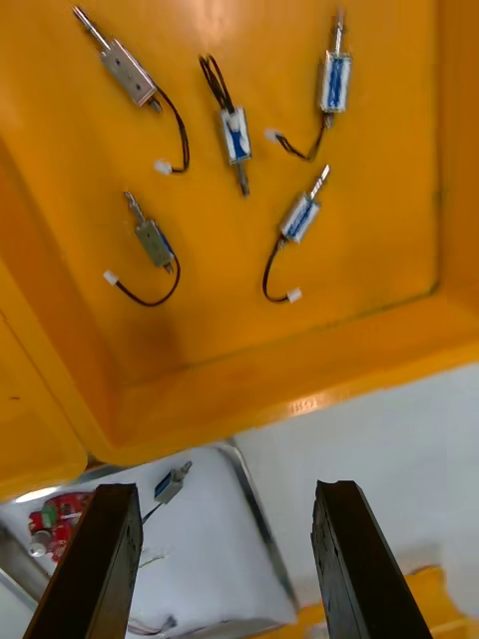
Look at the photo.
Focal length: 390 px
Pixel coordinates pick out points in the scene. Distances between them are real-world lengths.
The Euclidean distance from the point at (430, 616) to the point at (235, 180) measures 23.2 inches.
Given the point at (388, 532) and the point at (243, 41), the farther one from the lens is the point at (388, 532).
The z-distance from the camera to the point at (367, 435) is 15.4 inches.
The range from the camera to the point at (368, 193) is 10.8 inches.
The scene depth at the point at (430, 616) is 19.5 inches.
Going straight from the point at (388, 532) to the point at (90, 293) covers 18.0 inches.
